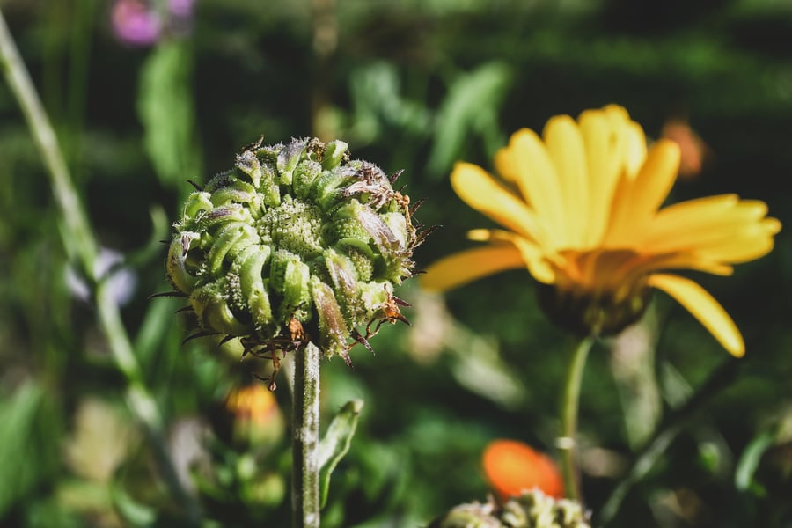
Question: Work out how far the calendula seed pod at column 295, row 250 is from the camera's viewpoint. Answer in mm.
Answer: roughly 148mm

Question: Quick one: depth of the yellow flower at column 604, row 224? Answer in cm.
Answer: roughly 19.8cm

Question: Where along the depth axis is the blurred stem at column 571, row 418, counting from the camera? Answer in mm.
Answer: roughly 188mm

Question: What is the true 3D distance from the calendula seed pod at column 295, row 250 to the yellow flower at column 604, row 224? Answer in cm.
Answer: roughly 6.6cm

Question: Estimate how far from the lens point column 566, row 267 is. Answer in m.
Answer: roughly 0.188m

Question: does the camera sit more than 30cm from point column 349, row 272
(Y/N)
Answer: N

